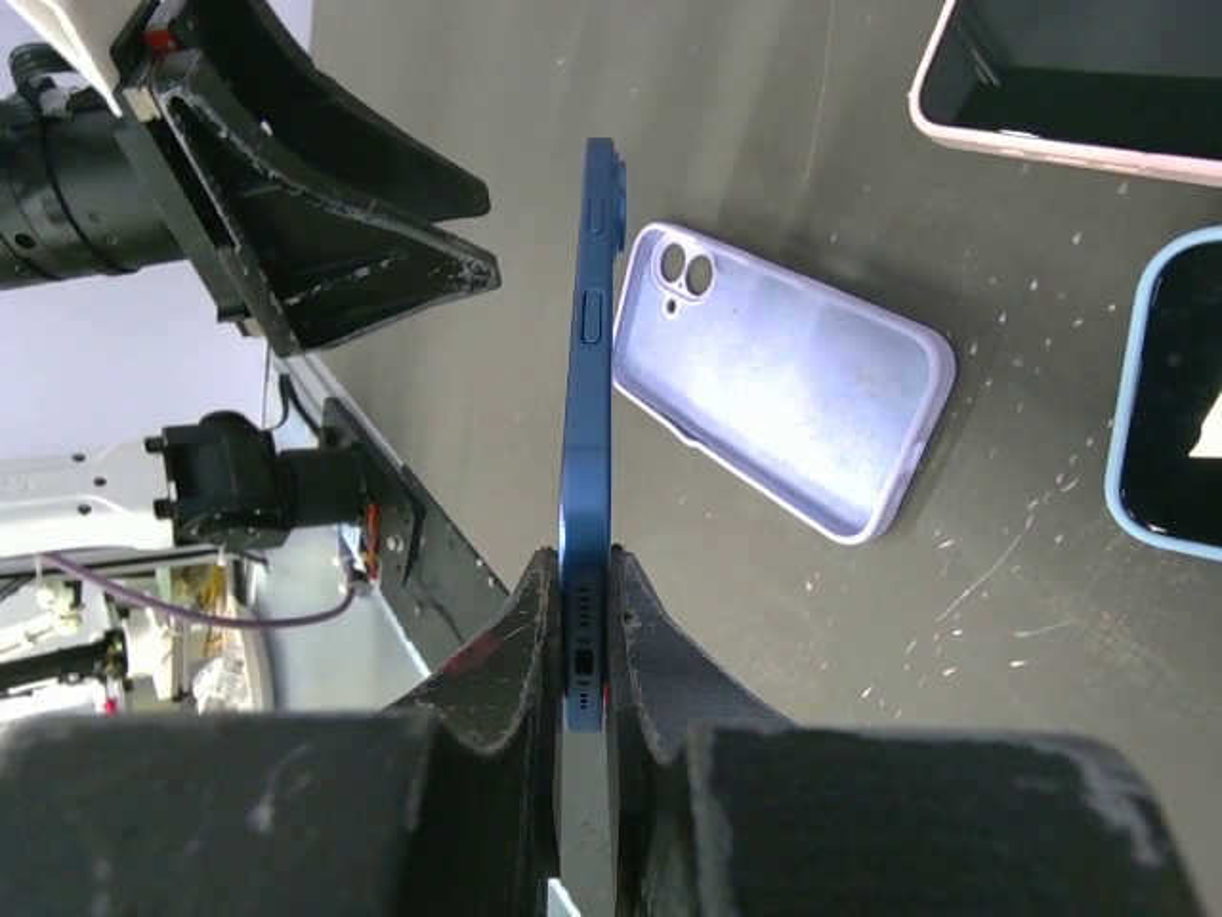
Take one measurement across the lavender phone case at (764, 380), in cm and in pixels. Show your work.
Real span ≈ 7.6 cm
Opposite edges: (726, 467), (808, 280)
Span in the image = √((808 - 726)² + (467 - 280)²) = 204 px
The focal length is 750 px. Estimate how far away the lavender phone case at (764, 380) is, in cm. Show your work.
Distance = focal length × real span / span in the image = 750 × 7.6 / 204 = 27.9 cm
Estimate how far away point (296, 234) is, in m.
0.252
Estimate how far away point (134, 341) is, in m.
0.751
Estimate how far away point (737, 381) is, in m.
0.292
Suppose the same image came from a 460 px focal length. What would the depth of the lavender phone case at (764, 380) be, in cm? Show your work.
Distance = focal length × real span / span in the image = 460 × 7.6 / 204 = 17.1 cm
